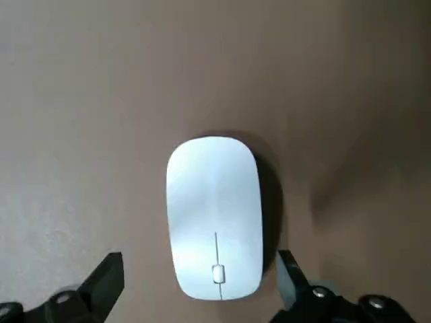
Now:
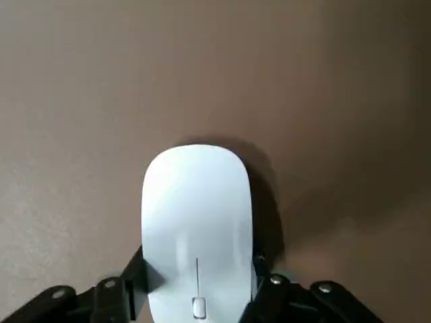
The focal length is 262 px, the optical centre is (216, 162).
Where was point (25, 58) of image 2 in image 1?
[59, 69]
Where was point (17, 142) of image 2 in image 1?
[57, 142]
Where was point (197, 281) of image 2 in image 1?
[218, 249]
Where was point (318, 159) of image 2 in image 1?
[315, 141]
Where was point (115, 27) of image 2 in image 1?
[134, 38]
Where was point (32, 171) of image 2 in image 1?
[71, 166]
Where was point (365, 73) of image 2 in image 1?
[351, 64]
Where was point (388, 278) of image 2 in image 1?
[381, 240]
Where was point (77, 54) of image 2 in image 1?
[103, 64]
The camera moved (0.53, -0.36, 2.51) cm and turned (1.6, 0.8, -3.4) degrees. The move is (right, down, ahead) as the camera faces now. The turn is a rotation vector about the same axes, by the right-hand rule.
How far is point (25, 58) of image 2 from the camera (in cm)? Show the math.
Same point in image 1: (59, 69)
Lens distortion: small
With the camera's turn undone = (59, 69) rotated by (-1.6, -0.8, 3.4) degrees = (61, 67)
Shift in x = 61 - 25 = 36 px
Pixels from centre = 61 - 216 = -155 px
Depth = (focal length * move right - pixels from centre * move ahead) / shift = (262 * 0.53 - (-155) * 2.51) / 36 = (138.86 - (-389.05)) / 36 = 527.91 / 36 = 14.7 cm
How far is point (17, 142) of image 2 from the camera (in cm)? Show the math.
Same point in image 1: (57, 142)
Lens distortion: small
With the camera's turn undone = (57, 142) rotated by (-1.6, -0.8, 3.4) degrees = (54, 140)
Shift in x = 54 - 17 = 37 px
Pixels from centre = 54 - 216 = -162 px
Depth = (focal length * move right - pixels from centre * move ahead) / shift = (262 * 0.53 - (-162) * 2.51) / 37 = (138.86 - (-406.62)) / 37 = 545.48 / 37 = 14.7 cm
